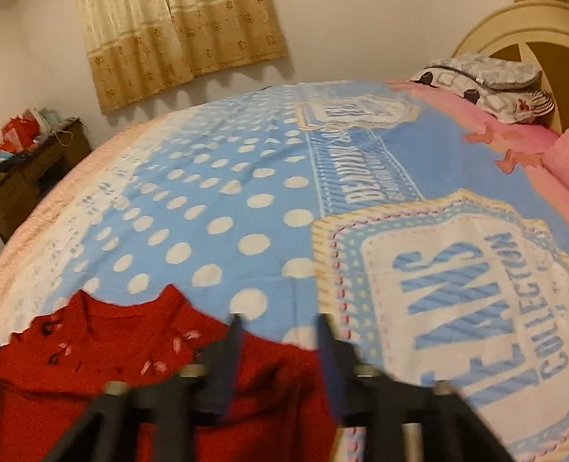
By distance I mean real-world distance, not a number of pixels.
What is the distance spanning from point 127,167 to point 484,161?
74.4cm

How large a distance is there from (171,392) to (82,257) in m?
0.36

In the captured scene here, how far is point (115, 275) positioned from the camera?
0.26m

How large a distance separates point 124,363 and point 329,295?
7.27 inches

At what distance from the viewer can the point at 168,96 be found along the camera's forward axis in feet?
5.49

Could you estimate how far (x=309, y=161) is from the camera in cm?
37.2

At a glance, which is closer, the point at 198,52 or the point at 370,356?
the point at 370,356

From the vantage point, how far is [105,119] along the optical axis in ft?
5.59

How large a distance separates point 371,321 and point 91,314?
0.28 m

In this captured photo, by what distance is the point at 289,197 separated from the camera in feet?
1.01

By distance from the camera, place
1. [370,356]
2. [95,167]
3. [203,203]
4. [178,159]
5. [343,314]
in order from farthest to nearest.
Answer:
[95,167]
[178,159]
[203,203]
[343,314]
[370,356]

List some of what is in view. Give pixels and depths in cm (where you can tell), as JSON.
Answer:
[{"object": "wooden desk", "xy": [26, 171]}, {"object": "bed", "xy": [258, 201], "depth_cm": 31.2}, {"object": "lettered badge", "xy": [456, 302], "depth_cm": 16.9}]

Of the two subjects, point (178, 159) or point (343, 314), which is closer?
point (343, 314)

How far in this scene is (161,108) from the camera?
1.73 m

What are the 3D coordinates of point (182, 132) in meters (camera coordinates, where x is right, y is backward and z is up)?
(-0.289, -0.668, 0.291)

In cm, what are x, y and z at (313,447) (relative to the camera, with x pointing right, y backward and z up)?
(1.8, -10.8, -12.2)

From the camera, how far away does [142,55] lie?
4.479 feet

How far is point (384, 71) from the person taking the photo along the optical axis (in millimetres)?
1549
